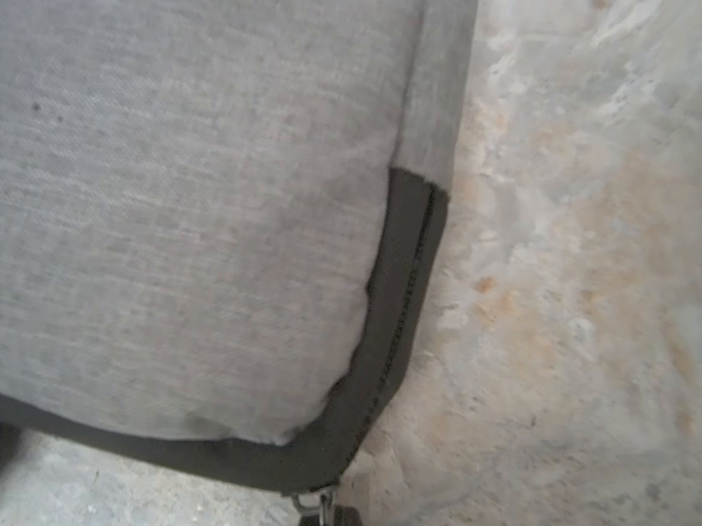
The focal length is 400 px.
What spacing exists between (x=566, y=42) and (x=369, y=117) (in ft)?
0.250

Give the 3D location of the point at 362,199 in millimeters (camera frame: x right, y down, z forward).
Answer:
(3, -14, 96)

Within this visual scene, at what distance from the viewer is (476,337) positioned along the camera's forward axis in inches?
4.30

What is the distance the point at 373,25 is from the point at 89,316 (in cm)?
9.6

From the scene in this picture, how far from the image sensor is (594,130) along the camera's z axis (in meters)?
0.122

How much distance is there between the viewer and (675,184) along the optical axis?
0.379ft

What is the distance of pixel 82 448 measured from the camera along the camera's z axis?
11.0 cm

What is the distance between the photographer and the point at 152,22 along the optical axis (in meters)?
0.106

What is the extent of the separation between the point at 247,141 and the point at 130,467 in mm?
89

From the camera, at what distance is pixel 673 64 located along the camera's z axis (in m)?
0.126

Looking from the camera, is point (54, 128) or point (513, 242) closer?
point (54, 128)

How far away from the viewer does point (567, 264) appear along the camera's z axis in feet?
0.368

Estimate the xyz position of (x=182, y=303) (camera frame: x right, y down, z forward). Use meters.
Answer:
(-0.036, 0.008, 0.082)

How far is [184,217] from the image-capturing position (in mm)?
86

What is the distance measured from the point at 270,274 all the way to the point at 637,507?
10.1cm

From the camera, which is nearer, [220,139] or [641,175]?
[220,139]
